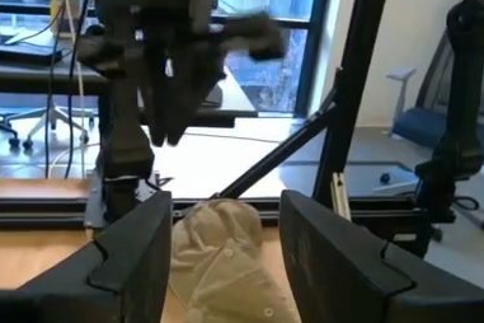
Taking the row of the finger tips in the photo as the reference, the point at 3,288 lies below it.
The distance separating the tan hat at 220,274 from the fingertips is 0.314 meters.
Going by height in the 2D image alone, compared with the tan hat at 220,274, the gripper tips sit higher.
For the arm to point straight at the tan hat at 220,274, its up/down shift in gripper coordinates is 0.208 meters down.
